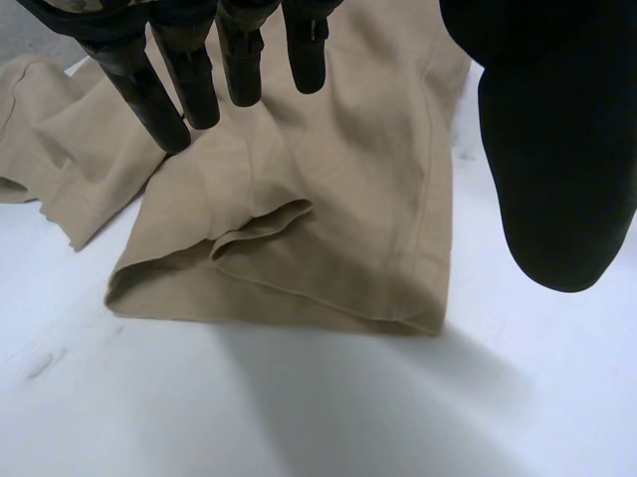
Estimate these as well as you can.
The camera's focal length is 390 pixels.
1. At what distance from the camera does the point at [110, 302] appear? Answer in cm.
Roughly 26.0 cm.
